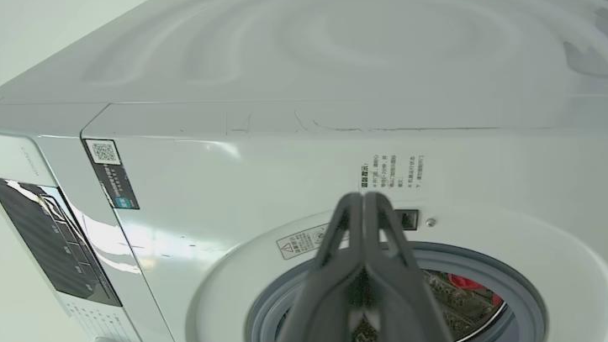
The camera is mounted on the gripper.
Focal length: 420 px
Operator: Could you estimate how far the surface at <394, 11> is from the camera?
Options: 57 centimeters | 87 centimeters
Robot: 57 centimeters
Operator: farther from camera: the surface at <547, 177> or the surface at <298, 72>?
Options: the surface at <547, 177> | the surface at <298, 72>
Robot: the surface at <298, 72>
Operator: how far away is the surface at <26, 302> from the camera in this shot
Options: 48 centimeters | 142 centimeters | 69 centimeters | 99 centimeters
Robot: 142 centimeters
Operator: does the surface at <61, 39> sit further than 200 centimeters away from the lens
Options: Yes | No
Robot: No
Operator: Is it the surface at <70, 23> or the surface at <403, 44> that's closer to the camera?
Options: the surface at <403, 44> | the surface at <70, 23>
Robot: the surface at <403, 44>
